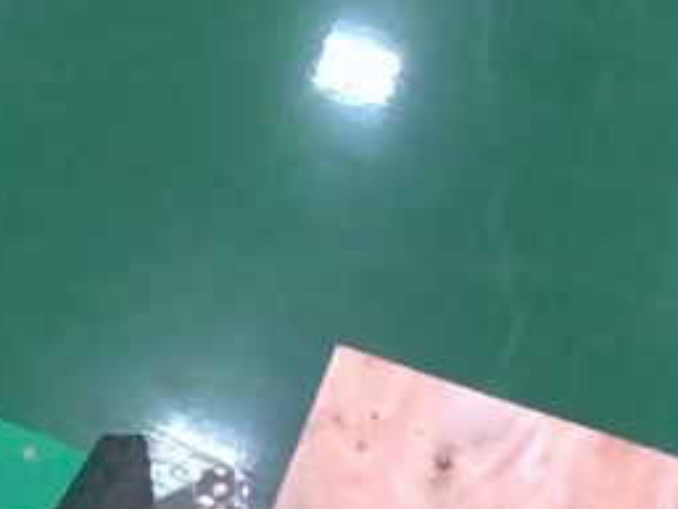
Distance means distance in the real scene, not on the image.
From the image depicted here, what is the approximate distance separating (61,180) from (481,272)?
233 millimetres

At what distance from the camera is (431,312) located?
24.35 inches

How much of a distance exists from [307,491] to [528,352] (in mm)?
142

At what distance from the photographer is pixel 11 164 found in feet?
2.148

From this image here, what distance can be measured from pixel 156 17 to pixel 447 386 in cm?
29.2

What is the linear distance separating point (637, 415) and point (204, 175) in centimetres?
27.1

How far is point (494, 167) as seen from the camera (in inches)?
26.55

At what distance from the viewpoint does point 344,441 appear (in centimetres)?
57.2

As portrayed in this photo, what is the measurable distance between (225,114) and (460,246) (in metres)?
0.156

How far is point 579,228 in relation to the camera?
65.3 centimetres

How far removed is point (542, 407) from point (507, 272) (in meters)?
0.084

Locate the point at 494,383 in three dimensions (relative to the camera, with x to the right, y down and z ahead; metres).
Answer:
(0.082, 0.068, 0.596)

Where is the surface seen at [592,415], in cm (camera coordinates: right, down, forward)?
(13.3, 8.4, 58.7)

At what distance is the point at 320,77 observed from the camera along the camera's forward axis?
703 mm

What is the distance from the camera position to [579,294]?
0.628 meters

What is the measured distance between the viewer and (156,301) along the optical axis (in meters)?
0.613

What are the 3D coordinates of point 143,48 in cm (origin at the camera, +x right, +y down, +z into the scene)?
(-11.1, -11.7, 70.6)

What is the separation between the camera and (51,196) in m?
0.645
